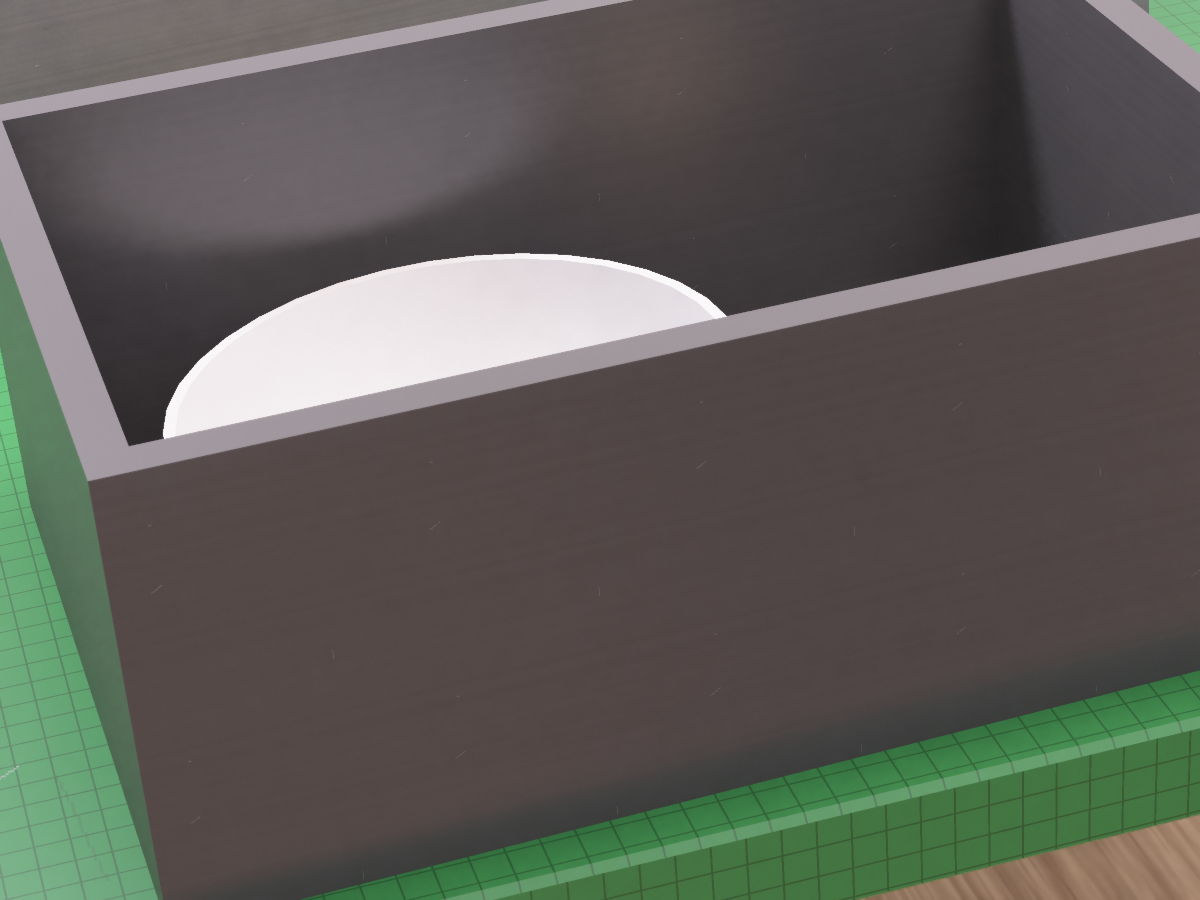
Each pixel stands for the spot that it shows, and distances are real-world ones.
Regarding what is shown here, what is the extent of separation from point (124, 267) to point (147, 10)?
137mm

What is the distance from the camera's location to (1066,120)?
85.3 centimetres

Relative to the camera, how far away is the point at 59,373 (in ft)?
2.255

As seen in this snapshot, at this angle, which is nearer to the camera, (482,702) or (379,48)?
(482,702)

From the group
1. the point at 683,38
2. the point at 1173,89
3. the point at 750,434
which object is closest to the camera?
the point at 750,434

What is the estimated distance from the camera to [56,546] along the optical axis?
79.8cm

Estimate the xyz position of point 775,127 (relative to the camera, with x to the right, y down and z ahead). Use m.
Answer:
(0.049, -0.090, 0.878)

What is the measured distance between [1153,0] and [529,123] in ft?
1.155

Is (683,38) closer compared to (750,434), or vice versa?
(750,434)

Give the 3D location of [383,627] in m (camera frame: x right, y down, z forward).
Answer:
(-0.047, 0.039, 0.687)

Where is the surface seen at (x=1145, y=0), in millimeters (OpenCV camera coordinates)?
(188, -155, 1080)

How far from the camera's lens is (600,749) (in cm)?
72.1

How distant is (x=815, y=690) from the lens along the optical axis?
0.733m

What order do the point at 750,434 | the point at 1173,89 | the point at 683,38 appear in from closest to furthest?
the point at 750,434
the point at 1173,89
the point at 683,38

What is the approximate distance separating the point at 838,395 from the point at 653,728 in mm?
91

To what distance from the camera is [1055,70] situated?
853mm

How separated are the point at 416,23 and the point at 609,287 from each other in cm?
18.2

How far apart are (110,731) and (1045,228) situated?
0.306 metres

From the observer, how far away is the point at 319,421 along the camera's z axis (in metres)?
0.661

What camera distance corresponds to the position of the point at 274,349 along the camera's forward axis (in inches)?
32.68

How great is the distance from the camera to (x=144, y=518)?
65.5cm

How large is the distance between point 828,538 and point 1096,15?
18.8 cm
